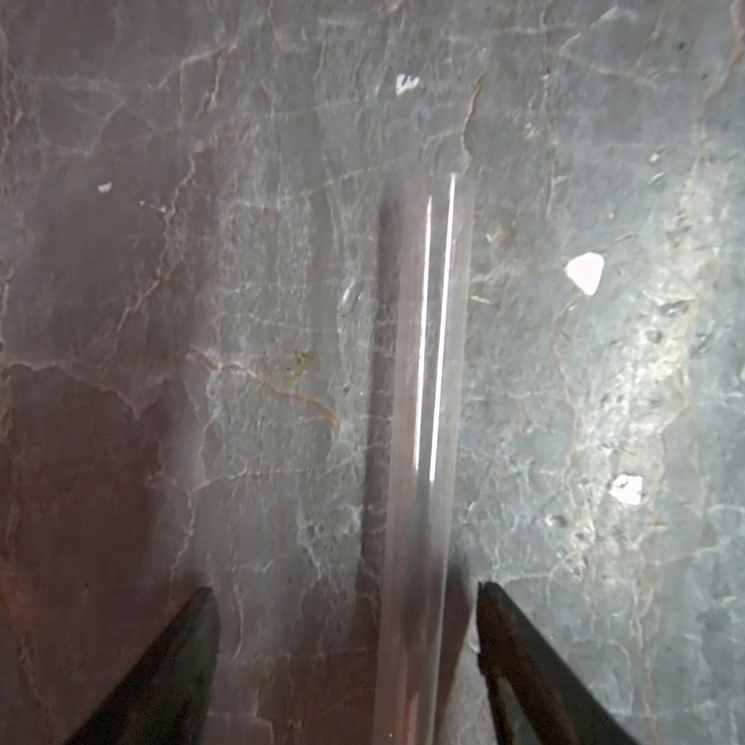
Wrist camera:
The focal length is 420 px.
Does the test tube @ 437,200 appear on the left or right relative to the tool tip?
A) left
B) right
B)
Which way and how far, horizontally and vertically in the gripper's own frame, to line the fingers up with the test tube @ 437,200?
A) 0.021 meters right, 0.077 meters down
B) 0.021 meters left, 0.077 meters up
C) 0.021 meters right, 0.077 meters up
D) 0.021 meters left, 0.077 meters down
C)
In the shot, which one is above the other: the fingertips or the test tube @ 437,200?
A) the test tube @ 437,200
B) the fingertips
A)
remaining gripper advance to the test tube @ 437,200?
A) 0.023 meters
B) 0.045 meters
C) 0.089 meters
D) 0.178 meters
B)
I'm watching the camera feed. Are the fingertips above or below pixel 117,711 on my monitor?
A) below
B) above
B)
